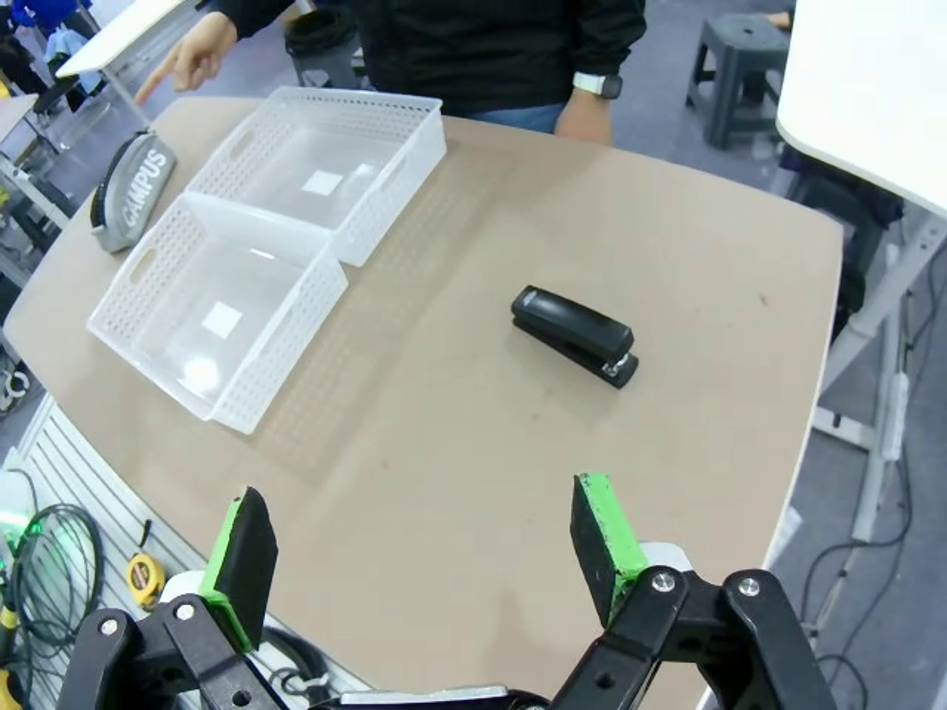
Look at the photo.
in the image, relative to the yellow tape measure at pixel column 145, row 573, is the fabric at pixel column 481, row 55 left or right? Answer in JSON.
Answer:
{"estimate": "right"}
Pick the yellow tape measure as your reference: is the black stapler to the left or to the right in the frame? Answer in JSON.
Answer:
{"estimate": "right"}
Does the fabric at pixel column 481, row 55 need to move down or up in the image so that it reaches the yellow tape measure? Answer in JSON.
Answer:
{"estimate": "down"}
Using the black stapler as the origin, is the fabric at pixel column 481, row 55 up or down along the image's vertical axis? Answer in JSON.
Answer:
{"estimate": "up"}
